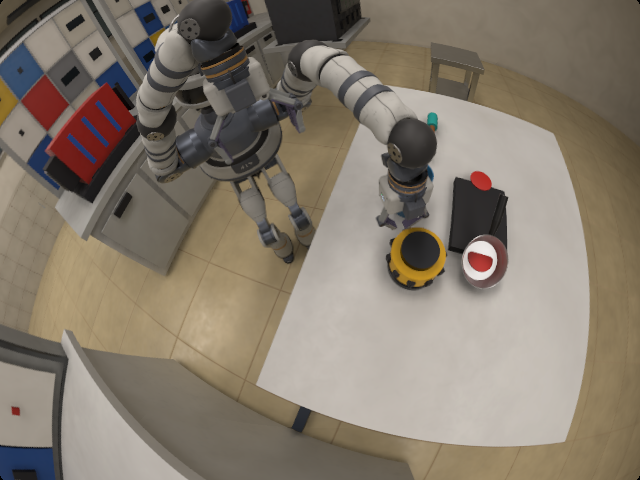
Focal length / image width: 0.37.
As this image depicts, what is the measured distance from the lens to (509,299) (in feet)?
1.436

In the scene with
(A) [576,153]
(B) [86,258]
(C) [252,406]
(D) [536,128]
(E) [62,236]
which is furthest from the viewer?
(E) [62,236]

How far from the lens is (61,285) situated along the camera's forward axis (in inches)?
74.61

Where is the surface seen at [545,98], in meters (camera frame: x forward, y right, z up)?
(1.880, 3.213, 2.016)

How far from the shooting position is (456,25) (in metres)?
2.085

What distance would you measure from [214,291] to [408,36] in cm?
424.5

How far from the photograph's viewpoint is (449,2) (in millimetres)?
1797

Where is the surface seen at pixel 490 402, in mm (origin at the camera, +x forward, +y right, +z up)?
(348, 378, -360)

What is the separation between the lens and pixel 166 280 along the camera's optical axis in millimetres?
1591

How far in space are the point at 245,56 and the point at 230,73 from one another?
39 millimetres

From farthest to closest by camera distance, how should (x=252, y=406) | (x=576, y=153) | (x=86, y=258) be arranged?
1. (x=86, y=258)
2. (x=576, y=153)
3. (x=252, y=406)

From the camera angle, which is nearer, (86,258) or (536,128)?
(536,128)

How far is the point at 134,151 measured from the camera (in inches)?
42.07

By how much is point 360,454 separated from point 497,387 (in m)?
0.973

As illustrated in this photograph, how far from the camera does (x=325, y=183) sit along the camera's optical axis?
1706 millimetres

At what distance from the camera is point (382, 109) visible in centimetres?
27.0

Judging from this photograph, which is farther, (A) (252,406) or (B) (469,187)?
(A) (252,406)

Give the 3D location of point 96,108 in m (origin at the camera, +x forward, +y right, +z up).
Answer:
(0.797, -1.292, 0.760)

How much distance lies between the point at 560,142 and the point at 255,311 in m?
3.427

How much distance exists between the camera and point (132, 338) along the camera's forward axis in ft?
4.654

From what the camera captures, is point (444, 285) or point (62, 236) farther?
point (62, 236)

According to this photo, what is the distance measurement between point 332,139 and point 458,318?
1.791 meters

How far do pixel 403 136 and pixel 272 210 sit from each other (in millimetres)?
1490
